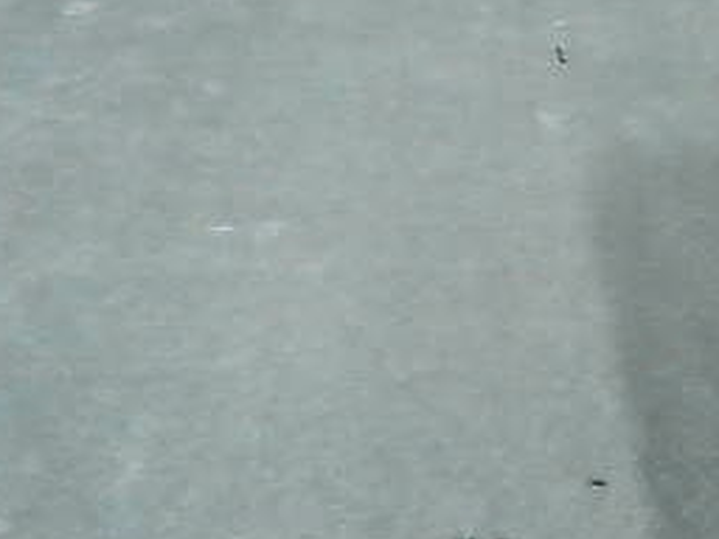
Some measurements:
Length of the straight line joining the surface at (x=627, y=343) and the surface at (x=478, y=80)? 17.4cm
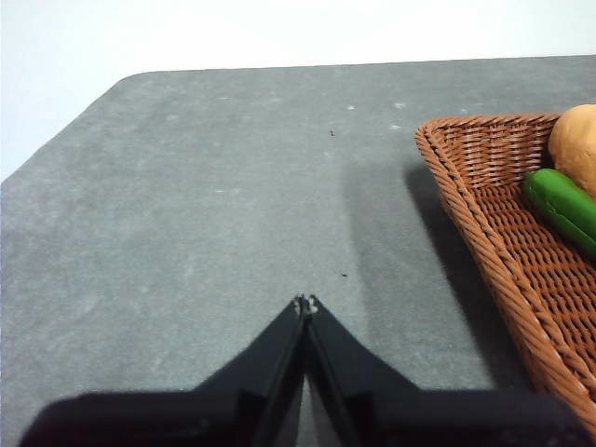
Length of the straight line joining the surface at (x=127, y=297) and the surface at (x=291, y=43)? 54.8cm
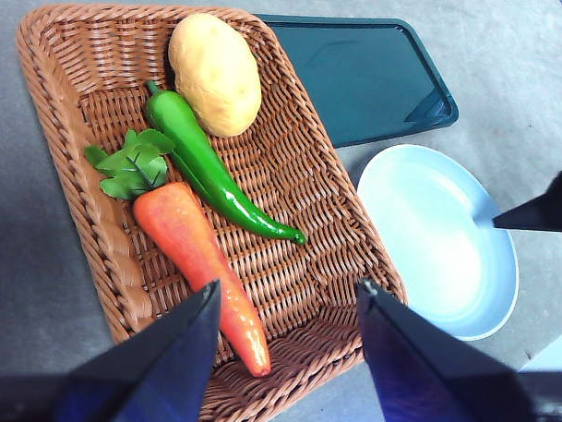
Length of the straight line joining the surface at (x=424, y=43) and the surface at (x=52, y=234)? 52.0cm
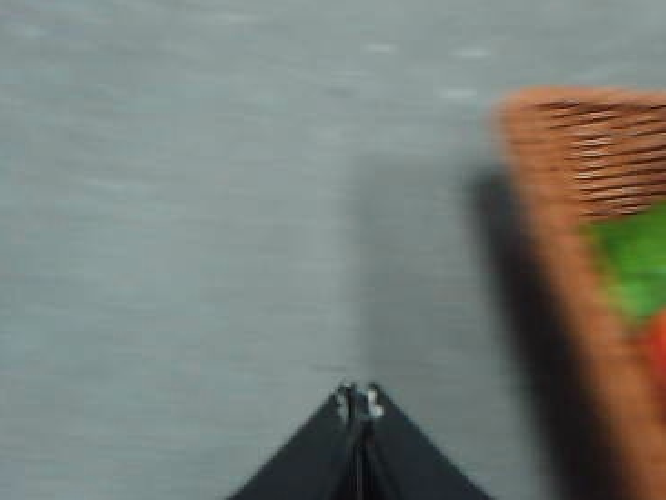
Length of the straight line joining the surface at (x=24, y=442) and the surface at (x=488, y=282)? 19.5cm
